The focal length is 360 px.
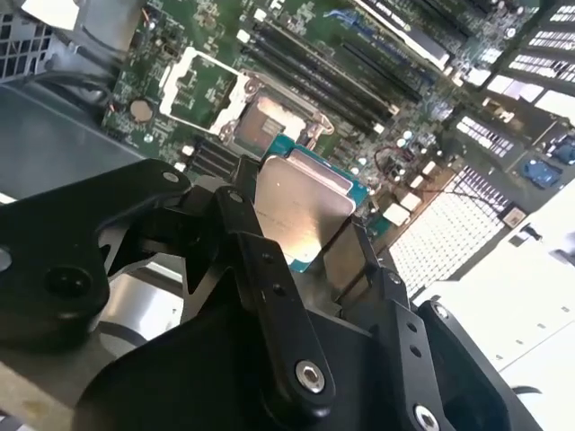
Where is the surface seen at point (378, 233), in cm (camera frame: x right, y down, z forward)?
(10.1, 2.1, 39.1)

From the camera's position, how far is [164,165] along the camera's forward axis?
0.355ft

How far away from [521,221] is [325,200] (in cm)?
16.3

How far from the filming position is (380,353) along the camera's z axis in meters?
0.084

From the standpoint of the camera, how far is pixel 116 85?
1.075ft

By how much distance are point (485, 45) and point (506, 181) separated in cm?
13.0

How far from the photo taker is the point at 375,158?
35.8 centimetres

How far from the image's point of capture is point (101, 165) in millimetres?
342

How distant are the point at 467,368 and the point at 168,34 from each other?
0.326 metres

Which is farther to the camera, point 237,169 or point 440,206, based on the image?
point 440,206

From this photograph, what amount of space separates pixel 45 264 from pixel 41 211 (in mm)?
16

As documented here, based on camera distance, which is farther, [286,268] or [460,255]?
[460,255]

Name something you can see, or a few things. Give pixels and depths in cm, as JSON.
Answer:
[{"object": "cpu", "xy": [302, 210], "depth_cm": 14.3}]

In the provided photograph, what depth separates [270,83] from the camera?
1.061ft

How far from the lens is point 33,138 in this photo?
0.332m

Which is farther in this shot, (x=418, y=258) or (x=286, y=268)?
(x=418, y=258)

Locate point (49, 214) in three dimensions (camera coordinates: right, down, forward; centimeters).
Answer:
(-4.8, 0.0, 7.2)

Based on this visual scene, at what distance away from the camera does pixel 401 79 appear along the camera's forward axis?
32.1 centimetres
